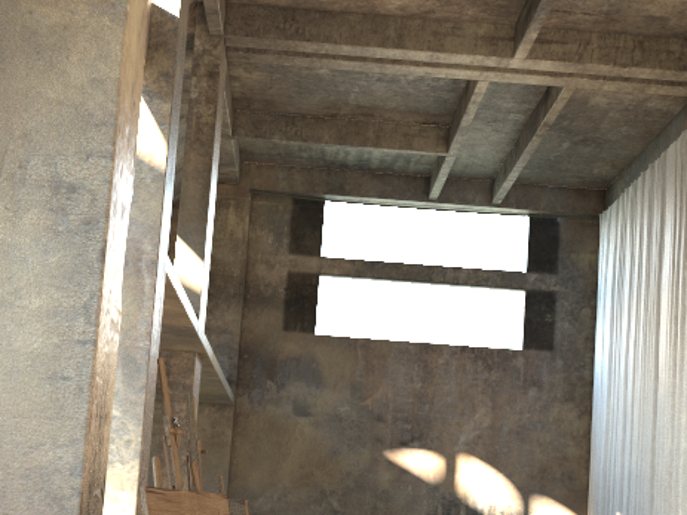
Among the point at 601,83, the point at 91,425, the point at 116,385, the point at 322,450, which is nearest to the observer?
the point at 91,425

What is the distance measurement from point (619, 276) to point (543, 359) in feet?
10.9

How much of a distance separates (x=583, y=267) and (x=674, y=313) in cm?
726

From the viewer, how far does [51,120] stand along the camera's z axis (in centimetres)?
556

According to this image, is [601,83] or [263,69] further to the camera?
[263,69]

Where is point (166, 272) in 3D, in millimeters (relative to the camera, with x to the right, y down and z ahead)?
(-1810, 158, 13354)

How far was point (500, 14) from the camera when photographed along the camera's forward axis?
20402 mm

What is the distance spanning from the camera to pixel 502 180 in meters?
28.2

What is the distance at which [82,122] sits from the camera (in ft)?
18.3

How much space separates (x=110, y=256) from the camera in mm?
5599

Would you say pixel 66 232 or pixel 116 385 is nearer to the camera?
pixel 66 232

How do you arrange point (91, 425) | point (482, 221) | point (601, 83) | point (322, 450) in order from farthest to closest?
point (482, 221) → point (322, 450) → point (601, 83) → point (91, 425)

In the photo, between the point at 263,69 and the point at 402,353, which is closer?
the point at 263,69

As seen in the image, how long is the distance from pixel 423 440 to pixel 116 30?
23.9 meters

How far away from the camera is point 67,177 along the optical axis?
5517 mm

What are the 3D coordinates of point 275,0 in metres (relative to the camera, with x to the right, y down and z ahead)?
(-1.06, -3.94, 20.49)

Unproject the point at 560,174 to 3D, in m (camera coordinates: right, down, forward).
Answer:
(4.74, -1.79, 28.86)

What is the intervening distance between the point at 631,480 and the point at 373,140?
825 centimetres

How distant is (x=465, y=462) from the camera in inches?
1134

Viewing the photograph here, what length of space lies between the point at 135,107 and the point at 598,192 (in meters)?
24.7

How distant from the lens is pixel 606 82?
21.5 meters

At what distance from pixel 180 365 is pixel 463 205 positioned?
462 inches

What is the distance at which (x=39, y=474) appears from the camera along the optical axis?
17.3 ft
